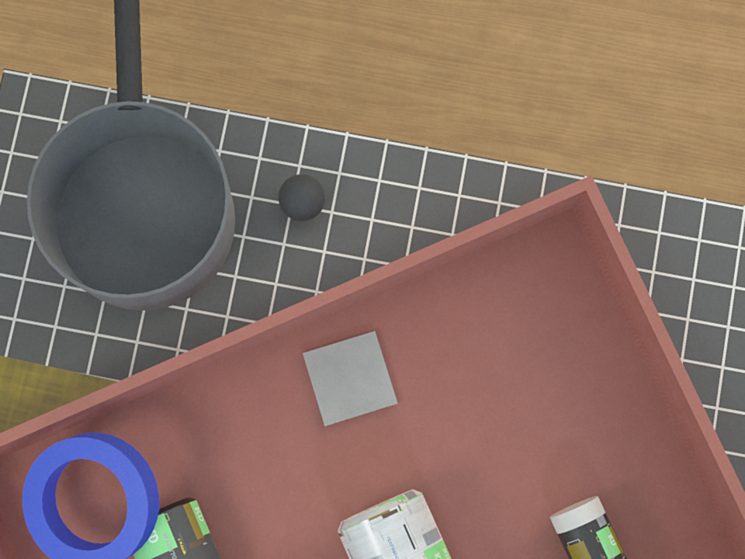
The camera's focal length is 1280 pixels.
sensor-to-pot at (132, 194) distance: 46.2 inches.
the tile at (350, 378) depth estimate: 45.1 inches.
sensor-to-ball at (301, 197) distance: 44.8 inches.
estimated depth of the point at (291, 119): 77.4 inches.
the point at (425, 547) range from camera: 41.7 inches.
depth to the point at (16, 206): 46.2 inches.
range to the point at (588, 272): 46.2 inches.
